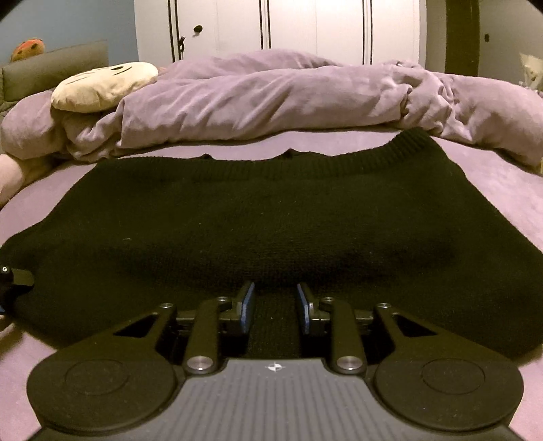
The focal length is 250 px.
For the log: distance between the spot at pixel (193, 365) and the cream plush cushion at (102, 85)? (in cm) Just the number. 65.9
Could you tell me how far apart the spot at pixel (297, 410) and the spot at pixel (168, 149) really are? (in cm) Just the number. 53.9
Please tell me the depth of the spot at pixel (168, 149) as seen from the camera. (in cm) Just the number. 48.3
